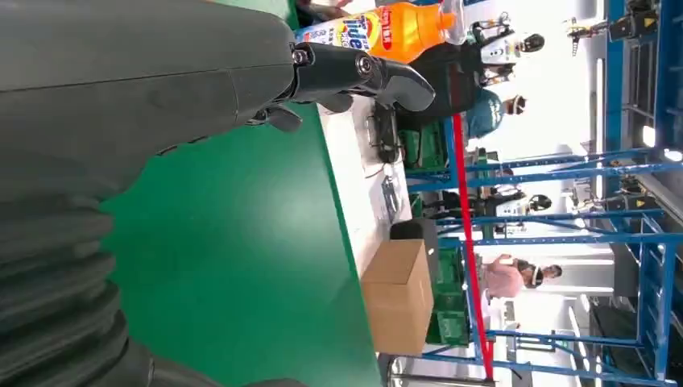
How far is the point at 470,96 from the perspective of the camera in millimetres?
1998

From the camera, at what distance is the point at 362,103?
34.78 inches

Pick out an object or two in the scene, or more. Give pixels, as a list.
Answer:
- cardboard box (398,294)

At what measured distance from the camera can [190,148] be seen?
389 millimetres
